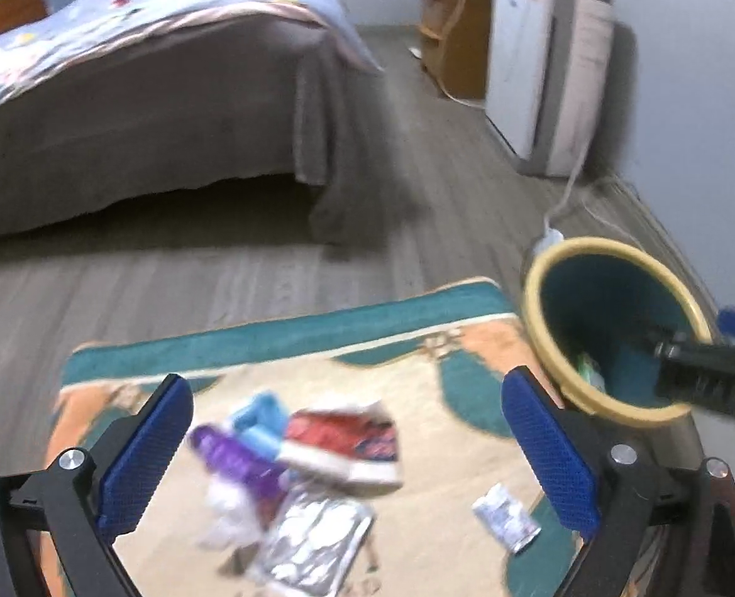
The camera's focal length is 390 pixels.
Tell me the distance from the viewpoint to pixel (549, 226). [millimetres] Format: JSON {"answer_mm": 889}
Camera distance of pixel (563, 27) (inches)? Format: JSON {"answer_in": 27.9}
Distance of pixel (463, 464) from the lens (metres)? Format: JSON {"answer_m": 0.301}
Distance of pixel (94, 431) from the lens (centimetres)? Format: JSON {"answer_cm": 30.5}
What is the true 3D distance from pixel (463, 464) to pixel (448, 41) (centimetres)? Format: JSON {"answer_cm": 154.5}
